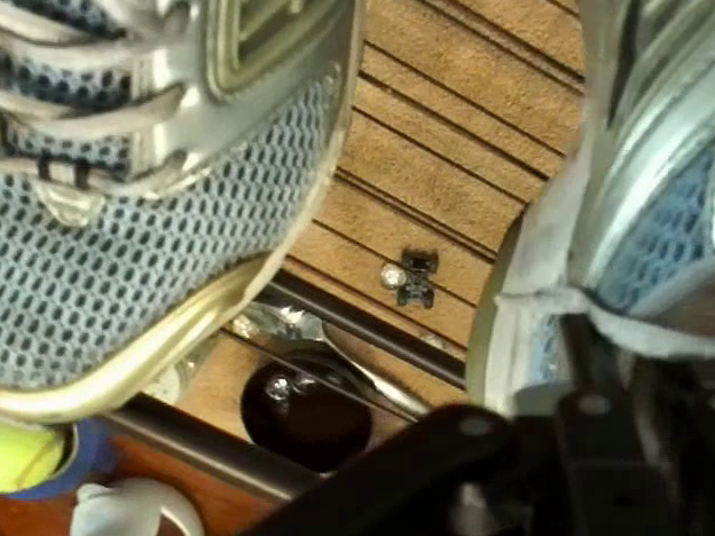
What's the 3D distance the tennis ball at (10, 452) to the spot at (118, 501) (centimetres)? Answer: 8
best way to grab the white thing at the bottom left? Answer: gently, by its curved handle
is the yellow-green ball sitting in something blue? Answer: Yes, it's in a blue container.
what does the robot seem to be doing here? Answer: picking up or placing a shoe
